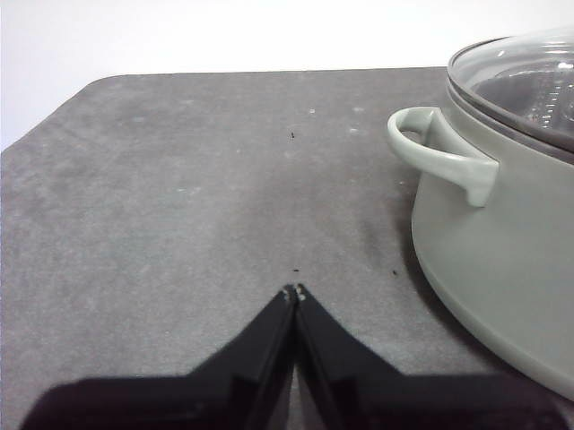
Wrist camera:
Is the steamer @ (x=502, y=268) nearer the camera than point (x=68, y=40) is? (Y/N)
Y

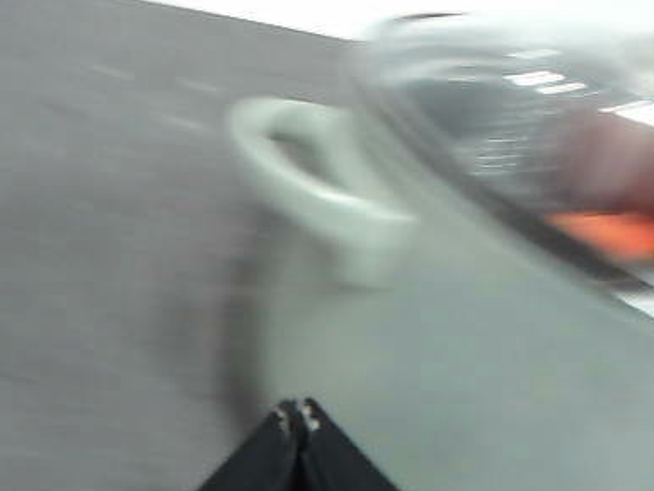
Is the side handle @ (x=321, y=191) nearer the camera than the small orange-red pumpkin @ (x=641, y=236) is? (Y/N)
Y

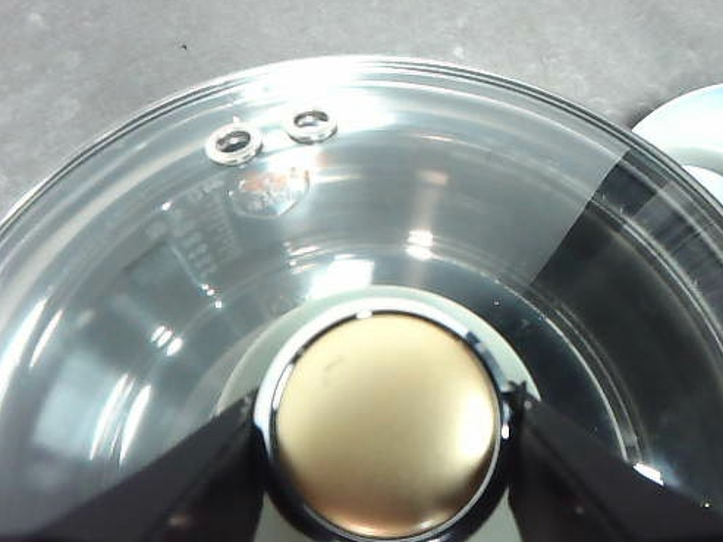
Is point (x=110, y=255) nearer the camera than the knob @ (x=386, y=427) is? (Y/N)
N

